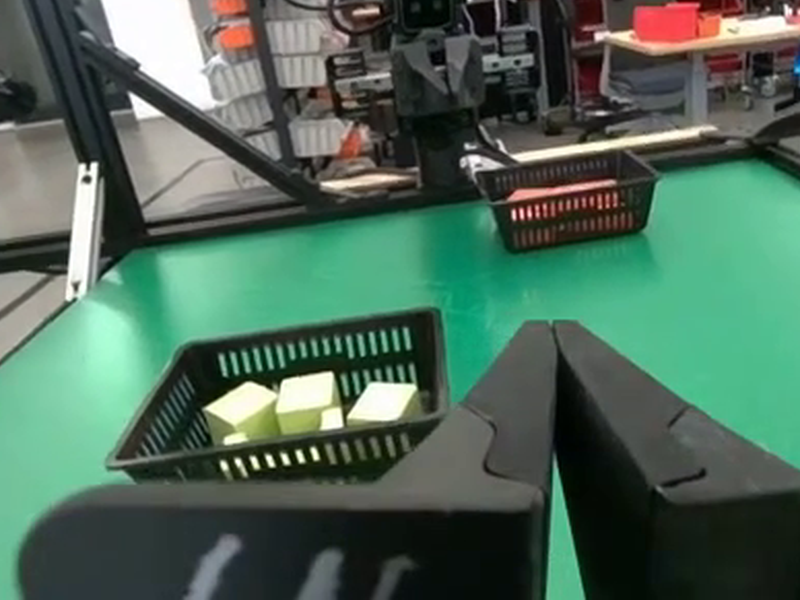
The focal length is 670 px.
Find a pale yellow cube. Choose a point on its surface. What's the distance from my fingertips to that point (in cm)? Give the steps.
Where the fingertips would meet: pixel (551, 348), depth ≈ 10.9 cm
Pale yellow cube: pixel (390, 401), depth ≈ 34.2 cm
Ahead = object depth - fingertip depth = 34.2 - 10.9 = 23.3 cm
Right of the fingertips ≈ -5.9 cm
Down from the fingertips ≈ 6.7 cm
Total distance = √(ahead² + right² + down²) = √(23.3² + (-5.9)² + 6.7²) = 25.0 cm
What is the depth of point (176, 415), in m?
0.344
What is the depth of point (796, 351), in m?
0.403
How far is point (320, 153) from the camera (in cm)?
281.2
